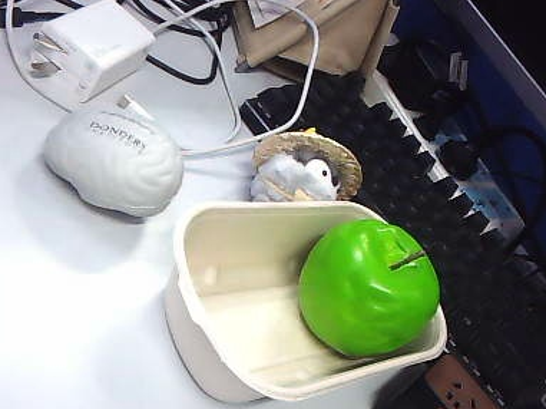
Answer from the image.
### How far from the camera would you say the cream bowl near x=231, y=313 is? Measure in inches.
14.7 inches

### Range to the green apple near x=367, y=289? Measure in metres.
0.360 metres

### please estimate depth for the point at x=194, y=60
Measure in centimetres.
52.0 centimetres

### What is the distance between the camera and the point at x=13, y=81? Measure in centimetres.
39.4 centimetres

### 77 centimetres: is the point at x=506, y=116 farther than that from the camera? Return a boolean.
False

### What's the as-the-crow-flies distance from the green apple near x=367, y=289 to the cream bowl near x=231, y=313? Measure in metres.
0.079 metres

